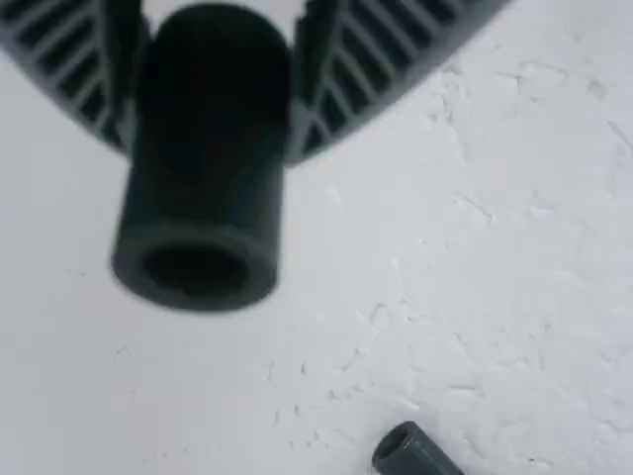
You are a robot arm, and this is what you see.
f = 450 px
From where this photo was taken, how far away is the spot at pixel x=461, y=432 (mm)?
Around 241 mm

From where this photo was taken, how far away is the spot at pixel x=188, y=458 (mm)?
Around 240 mm

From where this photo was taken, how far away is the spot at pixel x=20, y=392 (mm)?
Around 251 mm

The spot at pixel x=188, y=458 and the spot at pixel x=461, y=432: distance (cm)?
Around 14.6 cm

